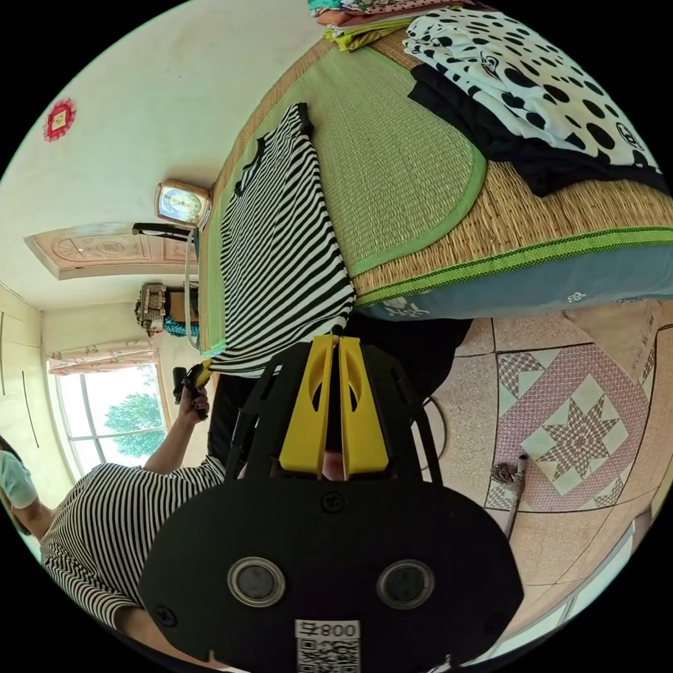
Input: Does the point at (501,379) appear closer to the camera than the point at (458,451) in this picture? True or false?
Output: True
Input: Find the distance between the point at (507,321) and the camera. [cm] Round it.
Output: 47 centimetres
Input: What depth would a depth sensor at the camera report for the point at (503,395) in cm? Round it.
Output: 48 centimetres
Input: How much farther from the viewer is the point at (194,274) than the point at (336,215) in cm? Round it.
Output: 162 centimetres
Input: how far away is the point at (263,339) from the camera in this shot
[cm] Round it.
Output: 38 centimetres
